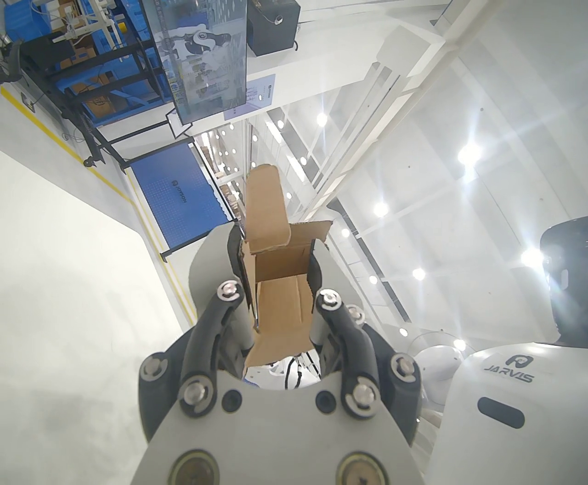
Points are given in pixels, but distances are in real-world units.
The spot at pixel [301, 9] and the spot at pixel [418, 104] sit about 2.36 meters from each other.
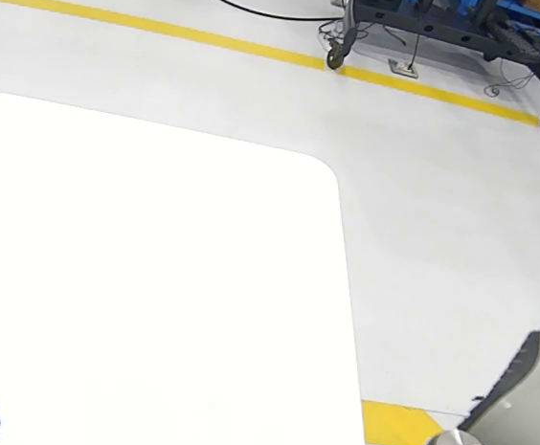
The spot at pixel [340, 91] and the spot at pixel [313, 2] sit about 0.78 meters from each other.
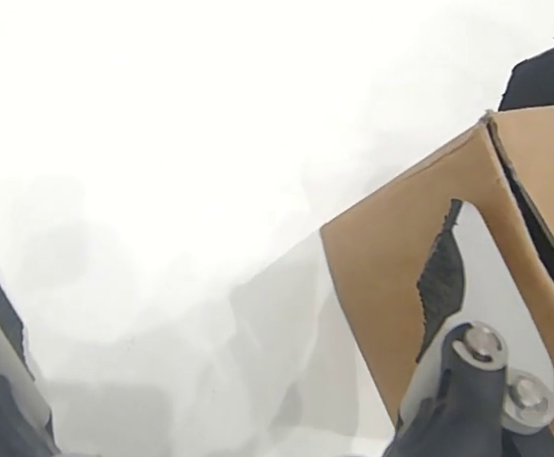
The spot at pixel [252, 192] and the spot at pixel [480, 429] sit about 0.12 meters from each other.
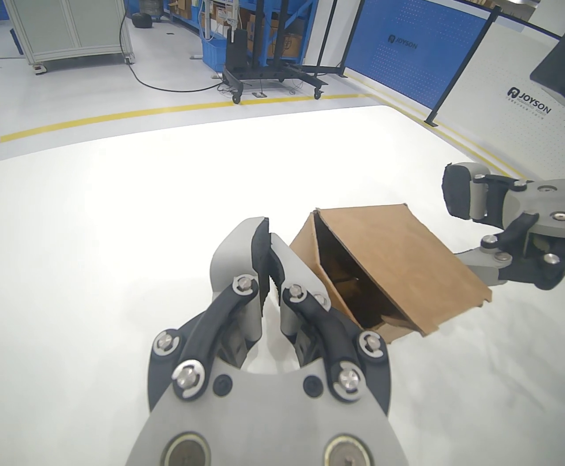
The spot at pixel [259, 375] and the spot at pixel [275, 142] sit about 0.33 meters from each other.
